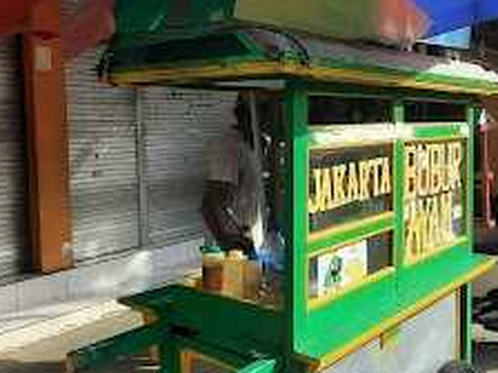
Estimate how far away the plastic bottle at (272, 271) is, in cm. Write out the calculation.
Opposite edges: (275, 230), (275, 303)
True span: about 31.9 cm
Span in pixels = 303 - 230 = 73 px
Focal length: about 670 px
Distance from the camera = focal length * true span / span in pixels = 670 * 31.9 / 73 = 292.8 cm
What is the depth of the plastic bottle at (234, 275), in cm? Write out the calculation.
Opposite edges: (234, 250), (234, 298)
True span: about 19.9 cm
Span in pixels = 298 - 250 = 48 px
Distance from the camera = focal length * true span / span in pixels = 670 * 19.9 / 48 = 277.8 cm
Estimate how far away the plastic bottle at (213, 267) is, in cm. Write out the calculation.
Opposite edges: (215, 244), (210, 291)
True span: about 19.7 cm
Span in pixels = sqrt((215 - 210)^2 + (291 - 244)^2) = 47 px
Distance from the camera = focal length * true span / span in pixels = 670 * 19.7 / 47 = 280.8 cm
